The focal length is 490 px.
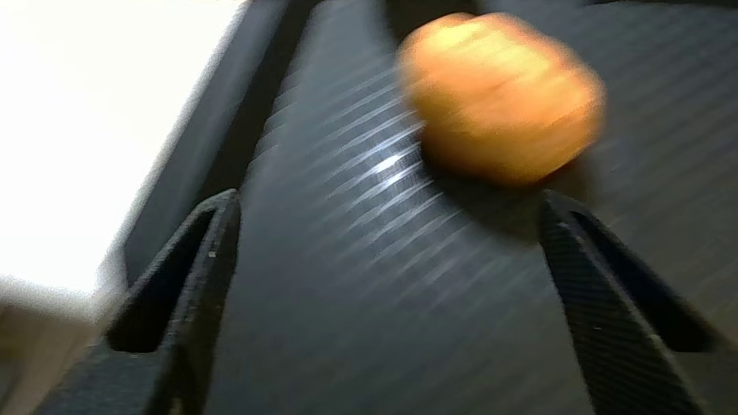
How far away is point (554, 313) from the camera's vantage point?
0.212m

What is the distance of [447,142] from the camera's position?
0.233m

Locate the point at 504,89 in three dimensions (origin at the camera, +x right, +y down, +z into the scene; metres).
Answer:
(0.057, -0.050, 0.212)

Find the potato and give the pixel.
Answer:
(501, 97)

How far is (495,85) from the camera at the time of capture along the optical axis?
8.35 inches

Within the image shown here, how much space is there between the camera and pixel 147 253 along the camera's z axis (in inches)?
9.01

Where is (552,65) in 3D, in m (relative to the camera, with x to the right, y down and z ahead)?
(0.078, -0.061, 0.214)

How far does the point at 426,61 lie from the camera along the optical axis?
225 millimetres

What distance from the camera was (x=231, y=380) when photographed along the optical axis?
0.212 meters

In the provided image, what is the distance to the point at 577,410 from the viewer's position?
0.627 feet

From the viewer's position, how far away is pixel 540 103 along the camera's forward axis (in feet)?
0.691
